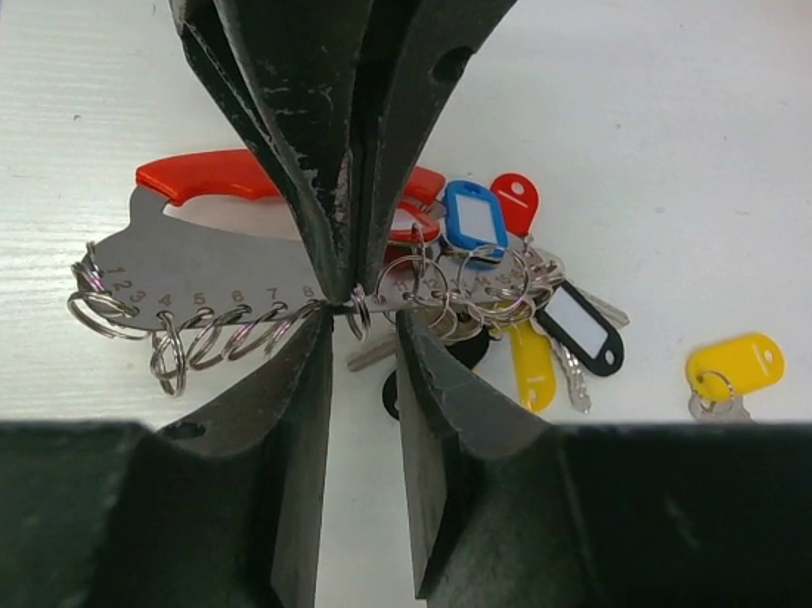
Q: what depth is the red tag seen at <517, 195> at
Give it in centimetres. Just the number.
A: 24.2
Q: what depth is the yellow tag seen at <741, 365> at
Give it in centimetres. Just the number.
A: 24.0
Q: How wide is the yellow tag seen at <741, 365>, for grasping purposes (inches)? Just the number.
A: 0.9
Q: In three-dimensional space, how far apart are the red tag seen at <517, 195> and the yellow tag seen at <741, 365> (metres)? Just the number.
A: 0.118
